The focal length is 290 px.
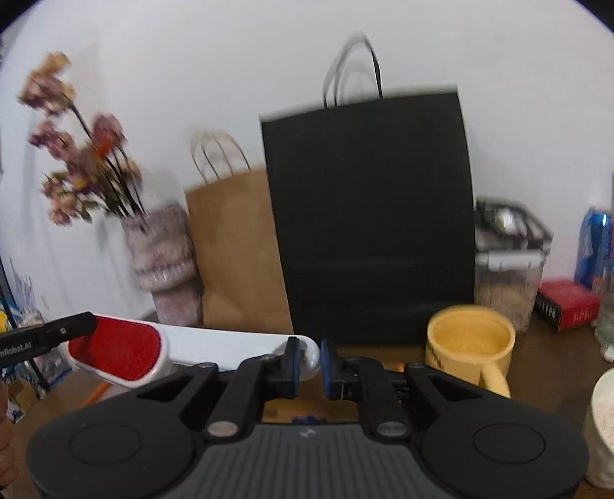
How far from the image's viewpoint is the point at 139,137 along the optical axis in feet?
1.768

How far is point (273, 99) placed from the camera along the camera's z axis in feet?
1.423

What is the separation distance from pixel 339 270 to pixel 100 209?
0.714m

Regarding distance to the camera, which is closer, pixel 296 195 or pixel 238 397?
pixel 238 397

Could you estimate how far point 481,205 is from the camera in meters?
0.328

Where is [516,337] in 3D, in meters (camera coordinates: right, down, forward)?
(0.294, 0.115, 0.310)

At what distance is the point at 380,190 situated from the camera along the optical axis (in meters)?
0.323

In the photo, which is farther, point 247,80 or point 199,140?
point 199,140

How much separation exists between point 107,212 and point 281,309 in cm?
39.5

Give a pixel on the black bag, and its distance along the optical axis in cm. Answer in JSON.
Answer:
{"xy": [370, 214], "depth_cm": 33.5}

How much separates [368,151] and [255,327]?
0.325 m

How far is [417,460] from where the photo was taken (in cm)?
4.1

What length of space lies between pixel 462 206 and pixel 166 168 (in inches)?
21.38

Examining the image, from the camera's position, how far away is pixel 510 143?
337mm

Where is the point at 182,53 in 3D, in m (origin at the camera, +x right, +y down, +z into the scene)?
(-0.253, -0.411, 0.450)

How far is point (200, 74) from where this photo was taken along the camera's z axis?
454 mm

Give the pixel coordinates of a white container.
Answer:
(604, 427)

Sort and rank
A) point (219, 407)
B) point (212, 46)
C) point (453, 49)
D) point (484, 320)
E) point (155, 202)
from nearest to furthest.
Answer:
point (219, 407), point (484, 320), point (453, 49), point (212, 46), point (155, 202)

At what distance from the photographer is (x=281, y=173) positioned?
0.361m
